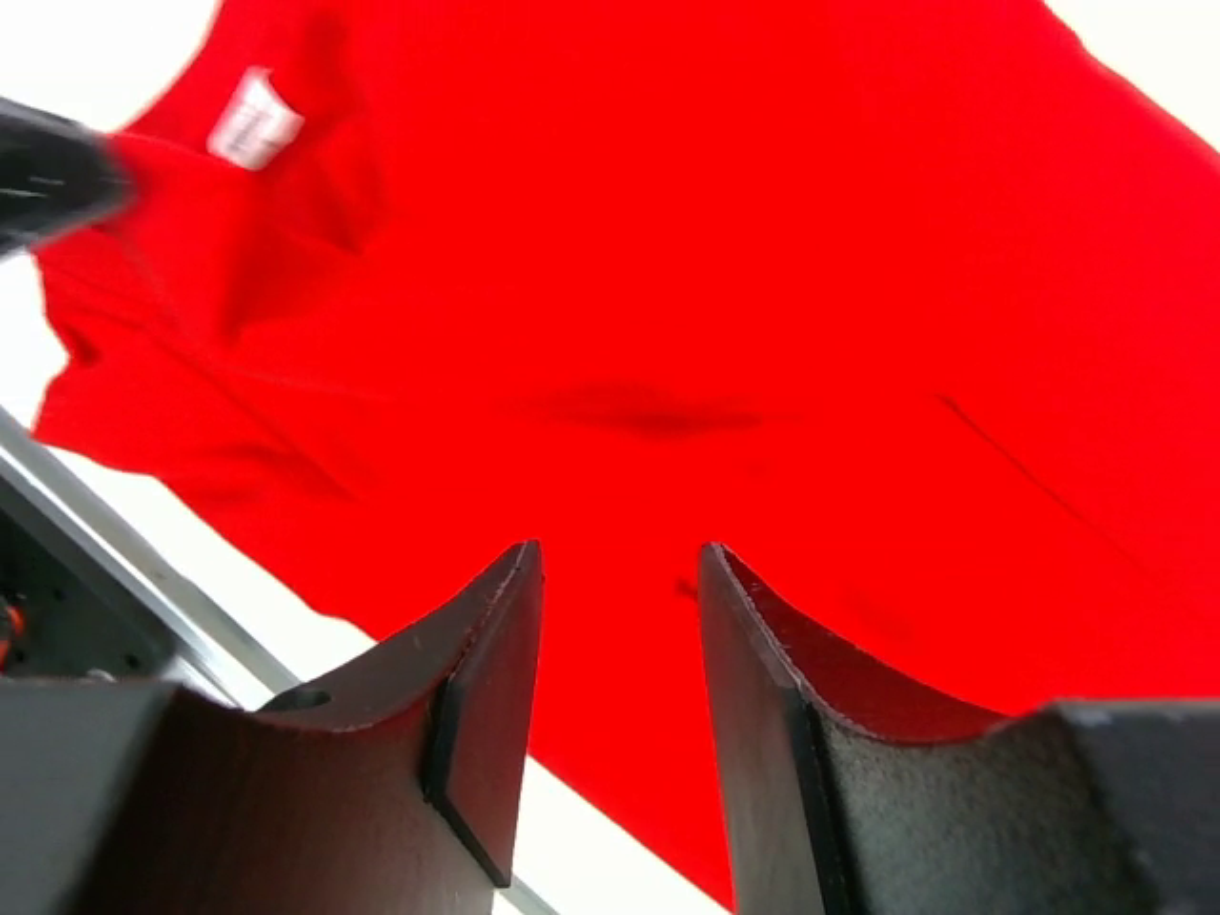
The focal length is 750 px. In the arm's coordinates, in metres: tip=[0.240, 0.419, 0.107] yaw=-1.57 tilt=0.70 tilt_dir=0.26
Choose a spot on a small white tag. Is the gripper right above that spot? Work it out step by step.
Small white tag: pixel (260, 124)
Spot straight below the gripper: (682, 468)
Offset right in the image ≈ -0.131 m
Offset up in the image ≈ 0.107 m
Image right, in the arm's axes = (cos(yaw), sin(yaw)) = (cos(-1.57), sin(-1.57)) = (0.001, -1.000)
Image up, in the arm's axes = (-sin(yaw), cos(yaw)) = (1.000, 0.001)
Move = offset right × image right + offset up × image up = -0.131 × (0.001, -1.000) + 0.107 × (1.000, 0.001) = (0.107, 0.131) m
Target = tip + move = (0.240, 0.419) + (0.107, 0.131) = (0.347, 0.550) m
Distance to move = √(0.107² + 0.131²) = 0.169 m
Lined up (within 0.02 m)? 0.169 ≥ 0.02, so no
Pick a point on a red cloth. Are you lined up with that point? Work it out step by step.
Red cloth: pixel (832, 286)
Spot straight below the gripper: (682, 468)
Offset right in the image ≈ 0.043 m
Offset up in the image ≈ 0.056 m
Image right, in the arm's axes = (cos(yaw), sin(yaw)) = (cos(-1.57), sin(-1.57)) = (0.001, -1.000)
Image up, in the arm's axes = (-sin(yaw), cos(yaw)) = (1.000, 0.001)
Move = offset right × image right + offset up × image up = 0.043 × (0.001, -1.000) + 0.056 × (1.000, 0.001) = (0.056, -0.043) m
Target = tip + move = (0.240, 0.419) + (0.056, -0.043) = (0.296, 0.376) m
Distance to move = √(0.056² + (-0.043)²) = 0.071 m
Lined up (within 0.02 m)? 0.071 ≥ 0.02, so no
